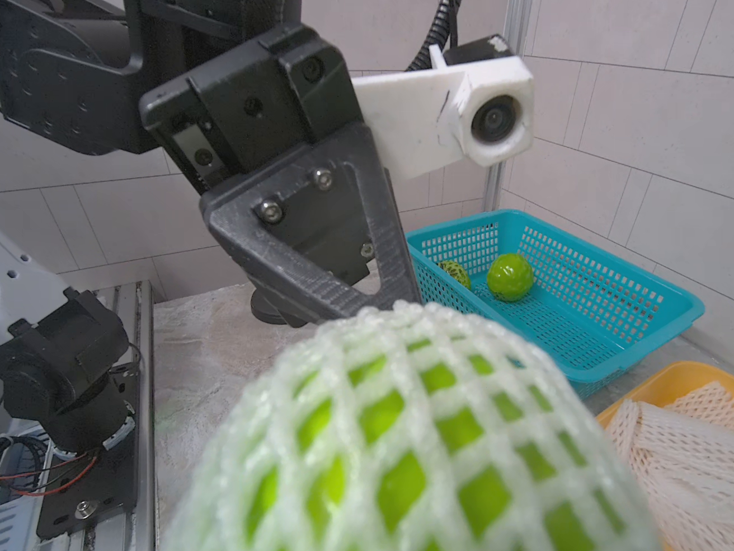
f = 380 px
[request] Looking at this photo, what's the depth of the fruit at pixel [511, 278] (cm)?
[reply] Looking through the camera, the fruit at pixel [511, 278] is about 60.5 centimeters away.
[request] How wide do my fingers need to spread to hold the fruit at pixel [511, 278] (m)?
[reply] The real-world width of the fruit at pixel [511, 278] is close to 0.074 meters.
